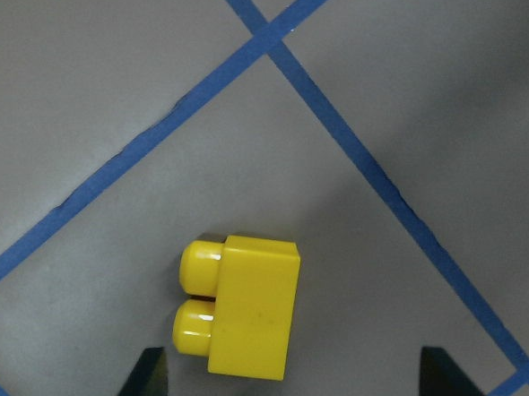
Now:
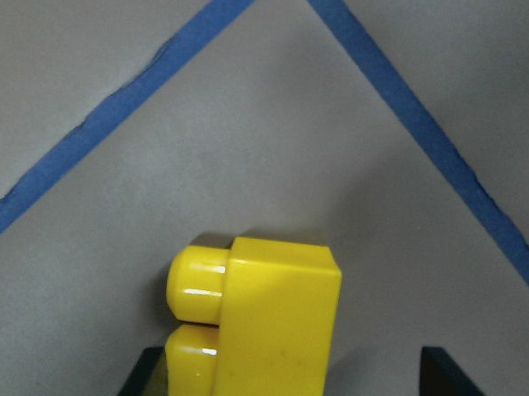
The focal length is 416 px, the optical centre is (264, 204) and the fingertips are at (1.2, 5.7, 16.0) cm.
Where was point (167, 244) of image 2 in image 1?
[178, 240]
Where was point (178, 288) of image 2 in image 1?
[187, 269]
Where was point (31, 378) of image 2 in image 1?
[72, 344]
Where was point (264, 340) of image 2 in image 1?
[246, 306]
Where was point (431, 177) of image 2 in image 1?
[368, 193]
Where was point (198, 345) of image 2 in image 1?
[200, 312]
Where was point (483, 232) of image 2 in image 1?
[406, 233]
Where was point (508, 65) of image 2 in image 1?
[419, 116]
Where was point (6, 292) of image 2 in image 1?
[57, 276]
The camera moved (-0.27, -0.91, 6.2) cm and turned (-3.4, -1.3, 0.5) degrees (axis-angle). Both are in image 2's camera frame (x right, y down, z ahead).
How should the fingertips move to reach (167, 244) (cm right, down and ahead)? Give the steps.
In image 1: (178, 240)
Lens distortion: small
With the camera's turn undone = (178, 240) rotated by (3.4, 1.3, -0.5) degrees = (188, 216)
Shift in y = 216 - 244 = -28 px
Pixels from centre = 216 - 204 = 12 px
Depth = (focal length * move down - pixels from centre * move ahead) / shift = (416 * (-0.91) - 12 * 6.2) / (-28) = (-378.56 - 74.4) / (-28) = -452.96 / (-28) = 16.2 cm
Right of the camera = (x - centre x) * depth / focal length = (167 - 264) * 16.2 / 416 = -3.8 cm
Down from the camera = (y - centre y) * depth / focal length = (244 - 204) * 16.2 / 416 = 1.6 cm
From the fingertips = (right, down, depth) - fingertips = (-3.8, 1.6, 16.2) - (1.2, 5.7, 16.0) = (-5.0, -4.1, 0.2) cm
Between the fingers? no
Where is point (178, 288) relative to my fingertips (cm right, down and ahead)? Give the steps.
In image 1: (187, 269)
Lens distortion: small
With the camera's turn undone = (187, 269) rotated by (3.4, 1.3, -0.5) degrees = (198, 244)
Shift in y = 244 - 288 = -44 px
Pixels from centre = 244 - 204 = 40 px
Depth = (focal length * move down - pixels from centre * move ahead) / shift = (416 * (-0.91) - 40 * 6.2) / (-44) = (-378.56 - 248) / (-44) = -626.56 / (-44) = 14.2 cm
Right of the camera = (x - centre x) * depth / focal length = (178 - 264) * 14.2 / 416 = -2.9 cm
Down from the camera = (y - centre y) * depth / focal length = (288 - 204) * 14.2 / 416 = 2.9 cm
From the fingertips = (right, down, depth) - fingertips = (-2.9, 2.9, 14.2) - (1.2, 5.7, 16.0) = (-4.1, -2.8, -1.8) cm
Between the fingers? no
